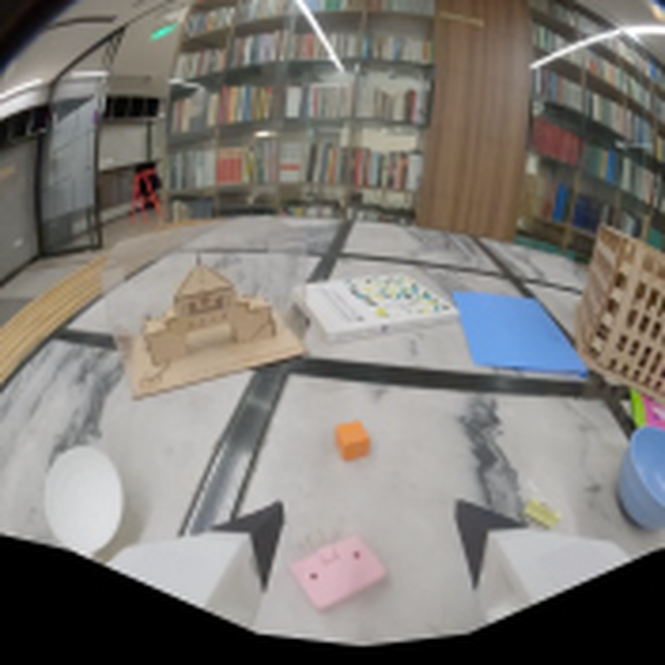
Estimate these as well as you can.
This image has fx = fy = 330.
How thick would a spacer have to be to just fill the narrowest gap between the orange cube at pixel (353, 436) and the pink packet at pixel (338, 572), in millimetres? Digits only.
105

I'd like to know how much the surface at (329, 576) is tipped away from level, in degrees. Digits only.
1

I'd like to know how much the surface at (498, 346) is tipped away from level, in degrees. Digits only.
3

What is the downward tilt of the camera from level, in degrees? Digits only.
30

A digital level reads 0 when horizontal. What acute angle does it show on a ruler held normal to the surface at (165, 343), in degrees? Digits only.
3

